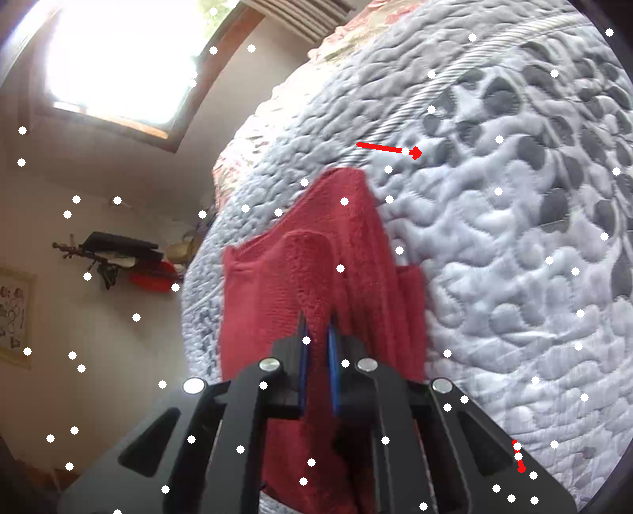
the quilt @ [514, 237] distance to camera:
9 cm.
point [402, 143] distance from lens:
15 cm.
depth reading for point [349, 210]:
17 cm.
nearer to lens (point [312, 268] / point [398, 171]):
Point [312, 268].
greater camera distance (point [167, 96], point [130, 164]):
Point [130, 164].
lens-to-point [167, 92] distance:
128 cm.
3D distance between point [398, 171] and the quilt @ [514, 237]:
9 cm.
